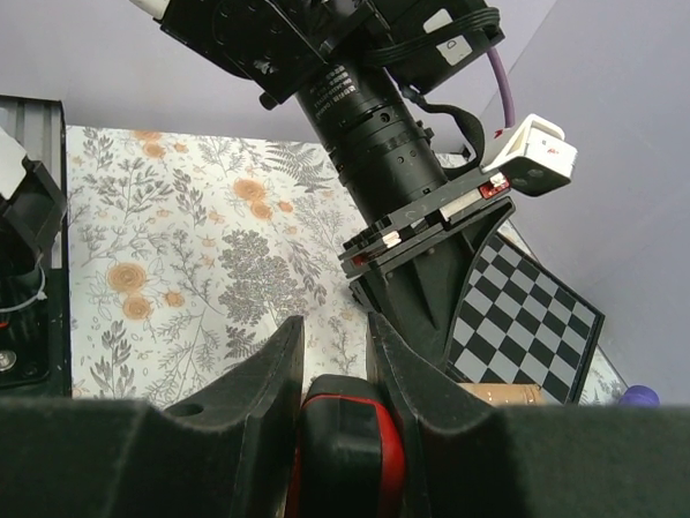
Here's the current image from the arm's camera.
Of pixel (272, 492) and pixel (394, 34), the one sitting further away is pixel (394, 34).
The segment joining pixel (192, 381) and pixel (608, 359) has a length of 62.3 cm.
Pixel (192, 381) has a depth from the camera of 44.2 cm.
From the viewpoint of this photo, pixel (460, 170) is 28.1 cm away.
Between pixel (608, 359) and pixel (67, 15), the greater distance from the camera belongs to pixel (608, 359).
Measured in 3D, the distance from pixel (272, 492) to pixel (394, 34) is 23.1 cm.
